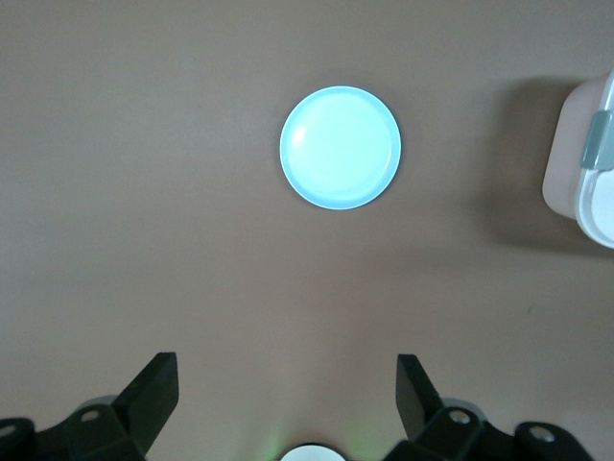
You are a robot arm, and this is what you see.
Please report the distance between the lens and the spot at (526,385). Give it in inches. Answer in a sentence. The camera is separated from the spot at (526,385) by 25.4 inches.
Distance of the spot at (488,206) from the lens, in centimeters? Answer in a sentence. From the lens, the spot at (488,206) is about 58.8 centimeters away.
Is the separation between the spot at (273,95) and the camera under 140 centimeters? yes
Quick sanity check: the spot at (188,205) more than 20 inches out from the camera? yes
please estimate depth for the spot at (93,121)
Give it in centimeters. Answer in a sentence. In this image, the depth of the spot at (93,121) is roughly 61.2 centimeters.
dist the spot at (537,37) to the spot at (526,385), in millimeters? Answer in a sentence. The straight-line distance between the spot at (537,37) and the spot at (526,385) is 562 millimeters.
